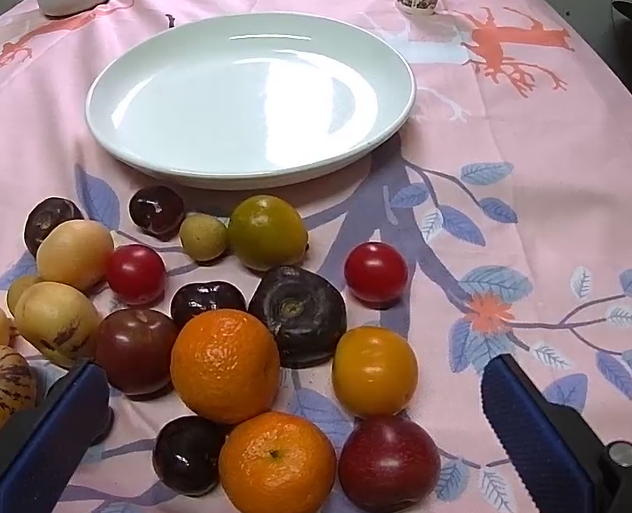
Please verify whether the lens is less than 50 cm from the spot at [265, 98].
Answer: Yes.
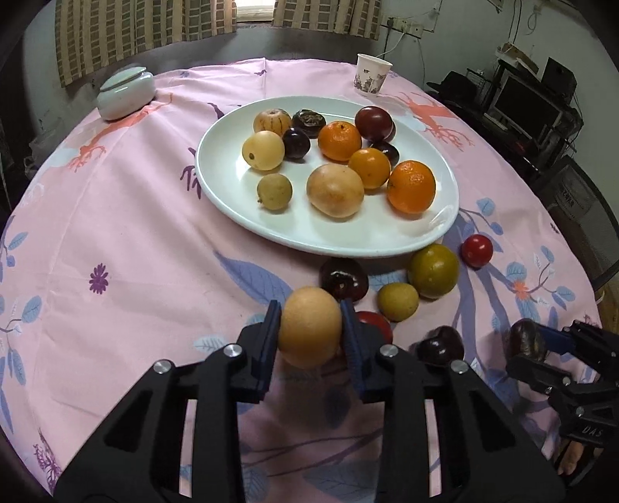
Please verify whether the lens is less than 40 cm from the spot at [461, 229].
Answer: Yes.
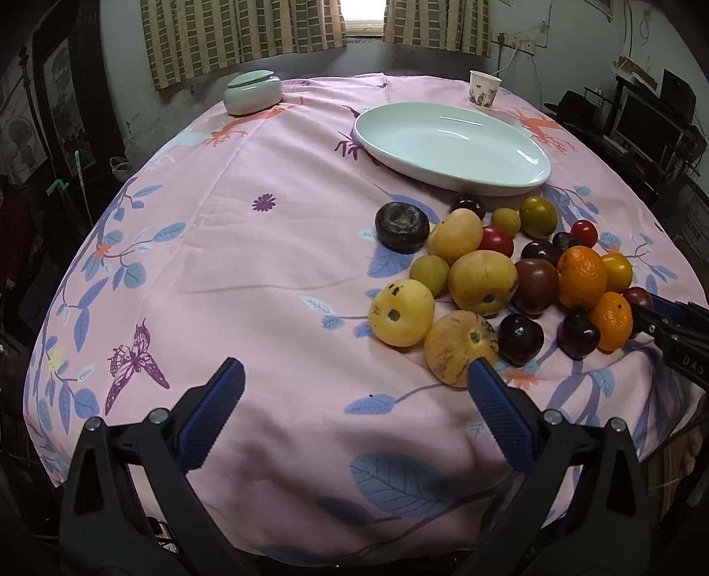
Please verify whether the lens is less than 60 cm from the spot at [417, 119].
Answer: Yes.
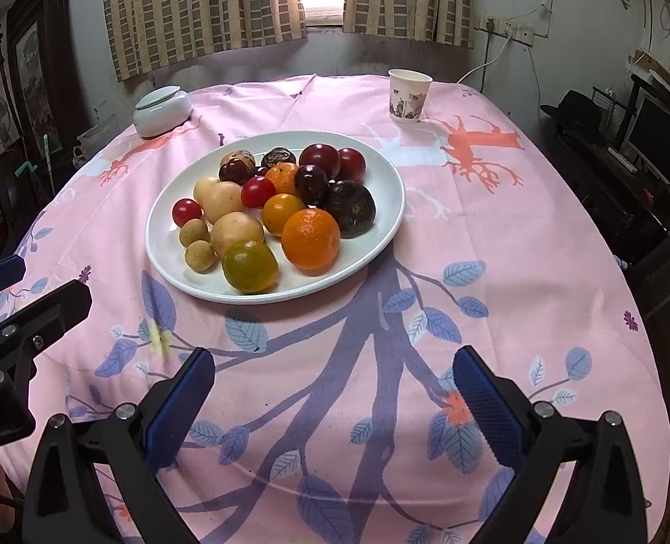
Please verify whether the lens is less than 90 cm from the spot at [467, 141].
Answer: Yes.
